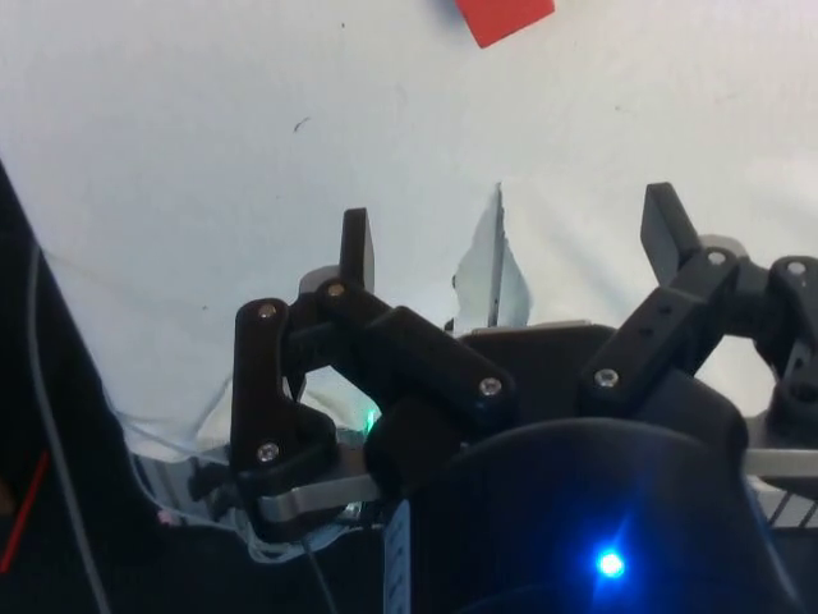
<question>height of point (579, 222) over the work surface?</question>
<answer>around 0.0 centimetres</answer>
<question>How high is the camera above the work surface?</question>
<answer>around 48.7 centimetres</answer>
